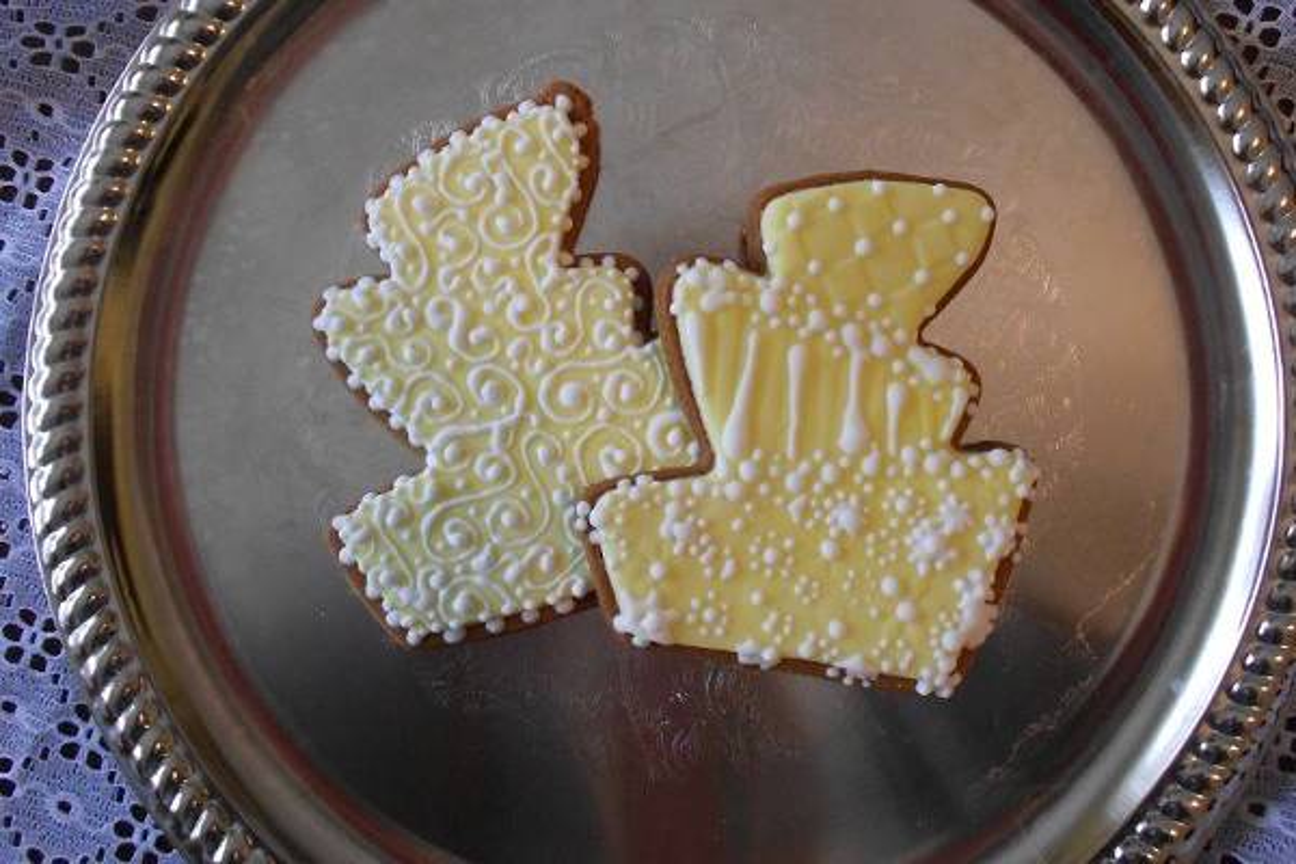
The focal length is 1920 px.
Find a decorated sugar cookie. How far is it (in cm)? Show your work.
Position in the image: (497, 374)
Edge pixels: (476, 625), (523, 102)
Size in pixels = √((523 − 476)² + (625 − 102)²) = 525 px
Actual size ≈ 9.6 cm
Distance from the camera = focal length × actual size ÷ size in pixels = 1920 × 9.6 ÷ 525 = 35.1 cm
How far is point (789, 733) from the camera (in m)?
0.37
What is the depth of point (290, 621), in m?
0.38
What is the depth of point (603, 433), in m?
0.35
